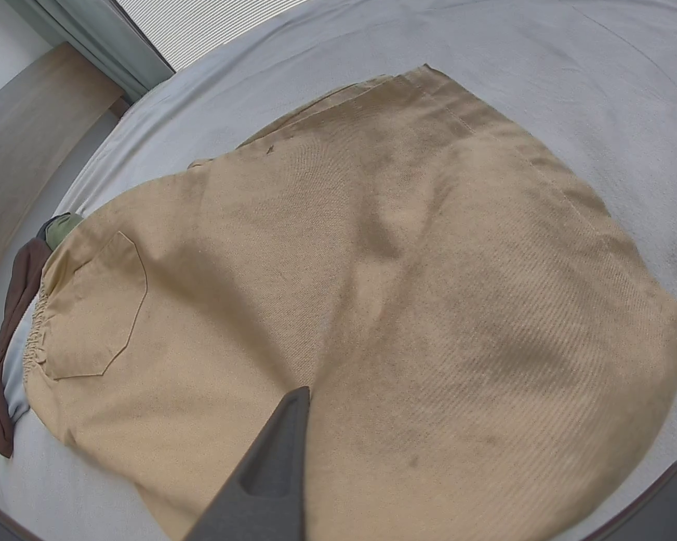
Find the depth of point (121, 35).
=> Approx. 62 centimeters
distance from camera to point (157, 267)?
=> Approx. 14 centimeters
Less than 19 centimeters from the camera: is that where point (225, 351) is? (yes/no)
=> Yes
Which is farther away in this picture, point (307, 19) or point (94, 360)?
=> Point (307, 19)
